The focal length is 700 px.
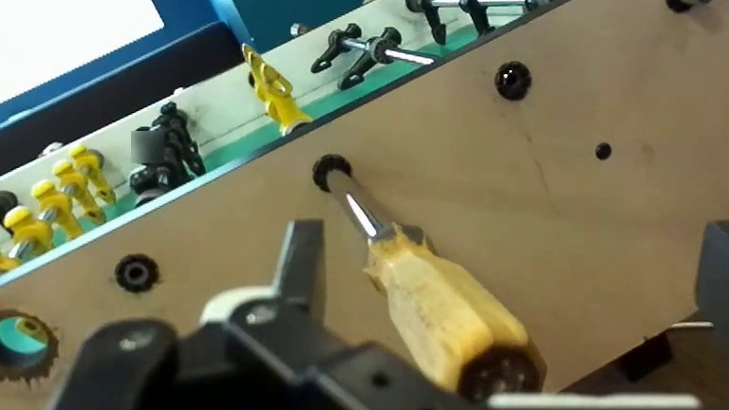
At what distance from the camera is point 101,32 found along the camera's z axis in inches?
95.97

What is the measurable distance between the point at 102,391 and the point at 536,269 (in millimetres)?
467

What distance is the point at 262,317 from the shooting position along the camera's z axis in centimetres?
11.6

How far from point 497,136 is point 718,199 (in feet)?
0.66

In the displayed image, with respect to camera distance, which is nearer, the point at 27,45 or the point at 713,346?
the point at 713,346

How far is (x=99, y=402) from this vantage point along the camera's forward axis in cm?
9.6

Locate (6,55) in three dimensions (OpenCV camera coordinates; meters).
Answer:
(-1.228, -0.515, 2.387)

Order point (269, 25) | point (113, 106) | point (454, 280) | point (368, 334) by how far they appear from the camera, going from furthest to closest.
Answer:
point (113, 106) > point (269, 25) > point (368, 334) > point (454, 280)

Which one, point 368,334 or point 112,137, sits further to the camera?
point 112,137

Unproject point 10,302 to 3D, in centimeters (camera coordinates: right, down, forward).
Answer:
(-22.6, 6.2, 45.5)

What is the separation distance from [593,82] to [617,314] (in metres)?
0.19

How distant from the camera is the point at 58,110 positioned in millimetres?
2131

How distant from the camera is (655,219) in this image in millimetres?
545

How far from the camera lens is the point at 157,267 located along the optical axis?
468 millimetres

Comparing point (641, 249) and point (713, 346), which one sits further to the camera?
point (713, 346)

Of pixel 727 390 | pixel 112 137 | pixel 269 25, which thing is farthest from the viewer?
pixel 269 25

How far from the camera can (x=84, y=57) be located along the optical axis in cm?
244.6

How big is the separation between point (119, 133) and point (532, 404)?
997 millimetres

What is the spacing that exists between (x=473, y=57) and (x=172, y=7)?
2.19 m

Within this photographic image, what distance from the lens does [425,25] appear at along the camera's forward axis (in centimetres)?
101.2

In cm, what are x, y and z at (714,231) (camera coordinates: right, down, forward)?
(7.7, 0.6, 15.3)

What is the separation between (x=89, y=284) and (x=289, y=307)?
383 mm

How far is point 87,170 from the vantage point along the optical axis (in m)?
0.94
